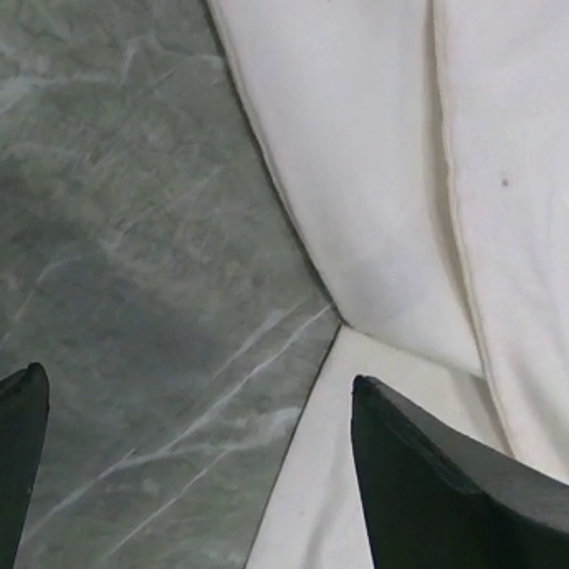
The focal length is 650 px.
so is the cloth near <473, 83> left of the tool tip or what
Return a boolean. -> False
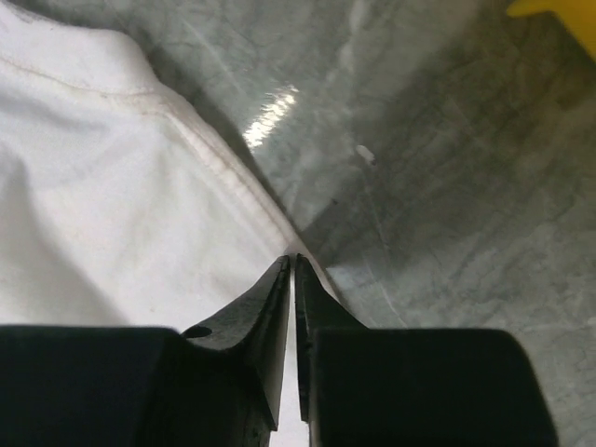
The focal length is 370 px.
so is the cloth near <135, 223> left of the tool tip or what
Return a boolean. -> True
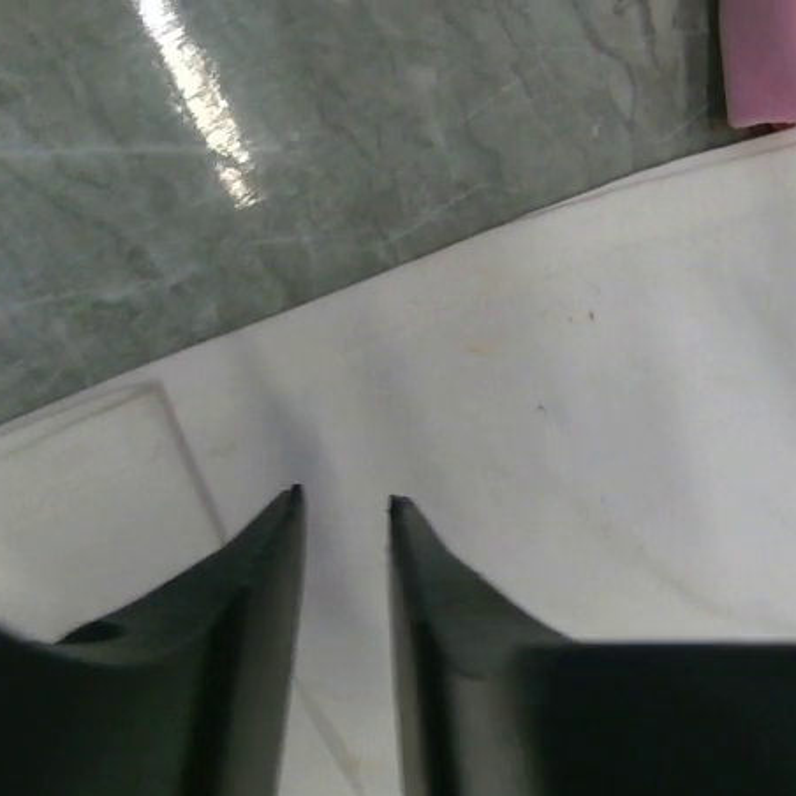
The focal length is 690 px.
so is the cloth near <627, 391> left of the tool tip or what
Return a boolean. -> False
